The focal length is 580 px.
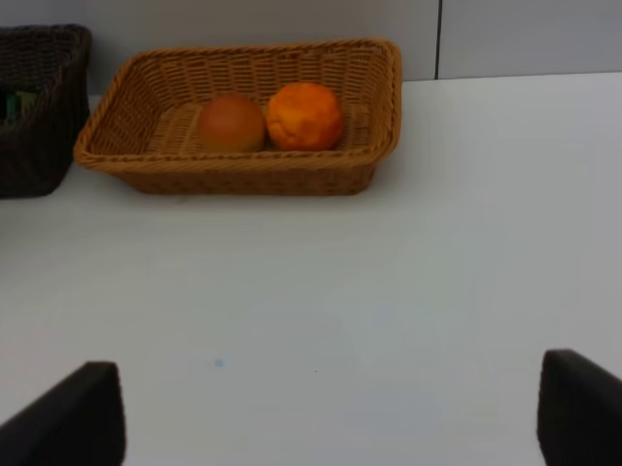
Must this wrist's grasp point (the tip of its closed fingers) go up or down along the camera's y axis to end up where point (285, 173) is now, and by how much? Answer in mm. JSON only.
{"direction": "up", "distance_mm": 87}

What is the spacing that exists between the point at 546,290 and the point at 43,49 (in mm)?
579

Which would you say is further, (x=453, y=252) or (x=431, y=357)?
(x=453, y=252)

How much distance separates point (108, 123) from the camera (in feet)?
1.892

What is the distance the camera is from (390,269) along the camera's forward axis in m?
0.484

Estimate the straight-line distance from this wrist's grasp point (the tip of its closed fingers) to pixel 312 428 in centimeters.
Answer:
29.3

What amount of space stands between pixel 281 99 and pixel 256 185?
86mm

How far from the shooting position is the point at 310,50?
624 millimetres

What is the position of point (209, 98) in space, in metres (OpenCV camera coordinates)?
(-0.114, -0.158, 0.670)

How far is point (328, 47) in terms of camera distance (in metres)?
0.621

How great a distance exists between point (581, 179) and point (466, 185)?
0.101m

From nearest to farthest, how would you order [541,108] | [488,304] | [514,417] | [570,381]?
[570,381] < [514,417] < [488,304] < [541,108]

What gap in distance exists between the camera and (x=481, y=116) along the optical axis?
0.616 m

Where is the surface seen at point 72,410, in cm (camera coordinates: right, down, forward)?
(-3.9, 2.8, 9.7)

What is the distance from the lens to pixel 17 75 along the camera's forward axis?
679 millimetres

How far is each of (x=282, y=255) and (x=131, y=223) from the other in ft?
0.505

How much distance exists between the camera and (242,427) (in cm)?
40.1

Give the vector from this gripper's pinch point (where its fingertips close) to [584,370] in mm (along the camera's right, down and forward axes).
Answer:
(44, -7, -15)

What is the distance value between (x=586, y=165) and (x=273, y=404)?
0.364 m

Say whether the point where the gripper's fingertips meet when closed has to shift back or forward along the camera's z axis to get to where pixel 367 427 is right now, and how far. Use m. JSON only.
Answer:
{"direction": "forward", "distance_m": 0.273}

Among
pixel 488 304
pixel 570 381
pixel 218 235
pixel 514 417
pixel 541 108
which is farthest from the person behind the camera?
pixel 541 108

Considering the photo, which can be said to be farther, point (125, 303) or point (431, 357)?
point (125, 303)

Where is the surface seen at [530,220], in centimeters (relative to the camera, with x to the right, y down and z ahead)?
(19.0, -1.4, 50.7)

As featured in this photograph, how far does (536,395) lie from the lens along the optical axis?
39.7 centimetres

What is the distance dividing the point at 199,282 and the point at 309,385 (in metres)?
0.139

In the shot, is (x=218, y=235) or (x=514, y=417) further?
(x=218, y=235)

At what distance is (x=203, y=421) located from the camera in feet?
1.333
